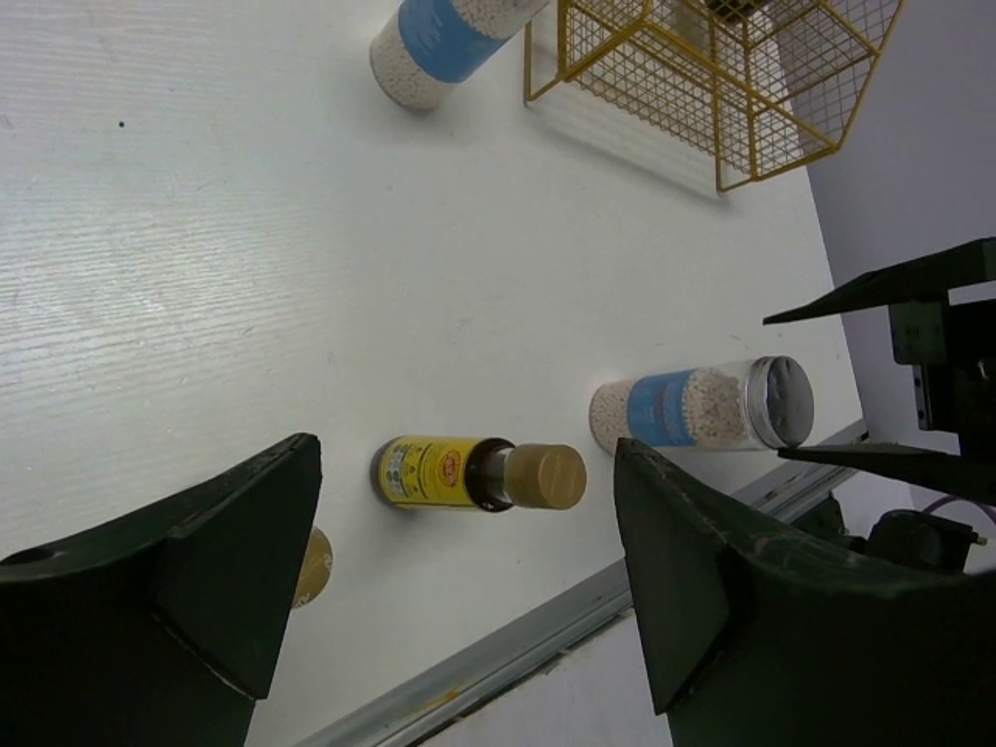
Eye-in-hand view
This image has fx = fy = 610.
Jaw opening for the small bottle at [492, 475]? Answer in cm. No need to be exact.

Around 3 cm across.

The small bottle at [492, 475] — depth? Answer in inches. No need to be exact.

Looks like 11 in.

